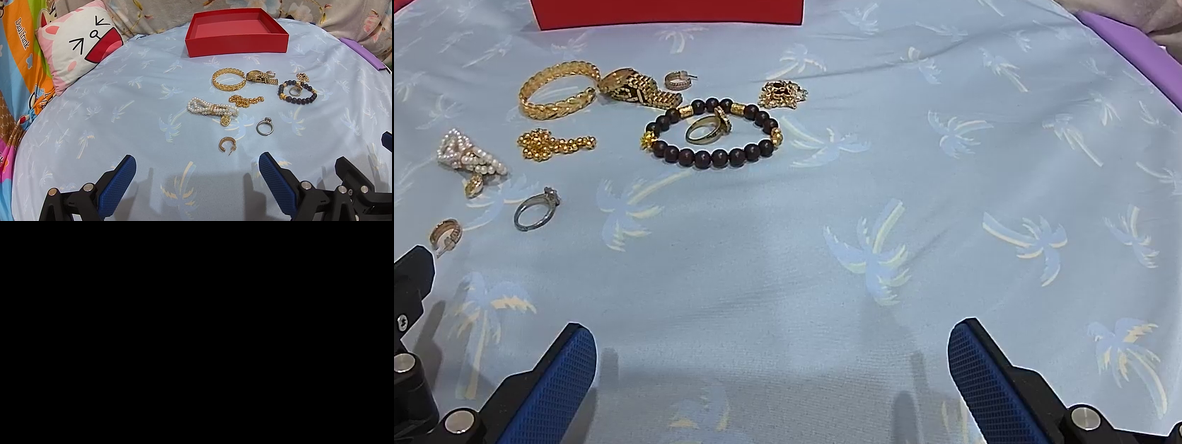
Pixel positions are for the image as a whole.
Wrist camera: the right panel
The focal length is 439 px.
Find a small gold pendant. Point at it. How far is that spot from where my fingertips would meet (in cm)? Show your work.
Where the fingertips would meet: at (777, 327), depth ≈ 12.9 cm
Small gold pendant: at (783, 93), depth ≈ 25.5 cm
Ahead = object depth − fingertip depth = 25.5 − 12.9 = 12.6 cm
Right of the fingertips ≈ 0.5 cm
Down from the fingertips ≈ -10.3 cm
Straight-line distance = √(ahead² + right² + down²) = √(12.6² + 0.5² + (-10.3)²) = 16.3 cm
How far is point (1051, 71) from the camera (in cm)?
32.6
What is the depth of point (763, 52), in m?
0.30
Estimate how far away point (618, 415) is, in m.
0.12
